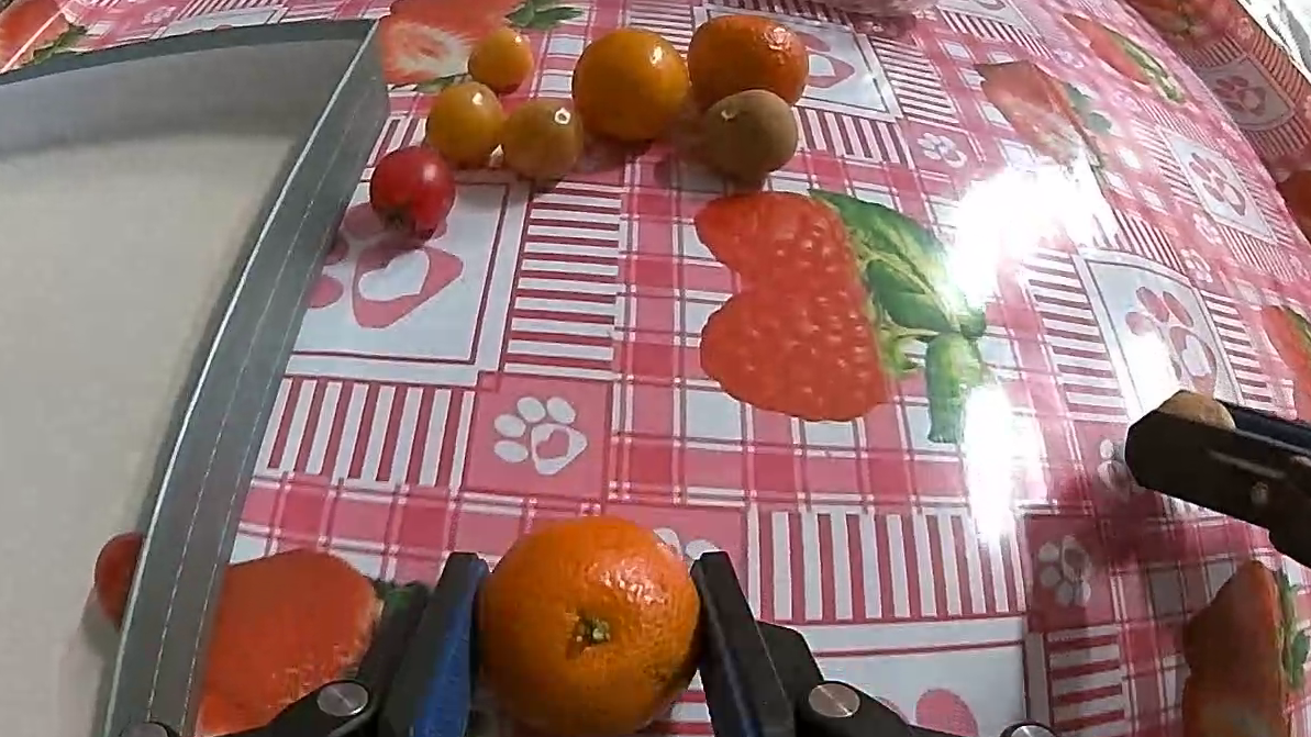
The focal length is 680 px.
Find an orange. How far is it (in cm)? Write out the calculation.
Location: (591, 605)
Edge pixels: (477, 626), (698, 626)
Span in pixels = 698 - 477 = 221 px
Actual span: about 3.4 cm
Depth = focal length * actual span / span in pixels = 680 * 3.4 / 221 = 10.5 cm
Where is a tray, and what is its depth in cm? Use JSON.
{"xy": [42, 357], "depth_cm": 14.7}
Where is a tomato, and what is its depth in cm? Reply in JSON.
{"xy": [414, 183], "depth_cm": 16.0}
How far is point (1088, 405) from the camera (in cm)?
15.4
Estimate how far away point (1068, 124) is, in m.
0.23
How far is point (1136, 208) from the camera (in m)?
0.20
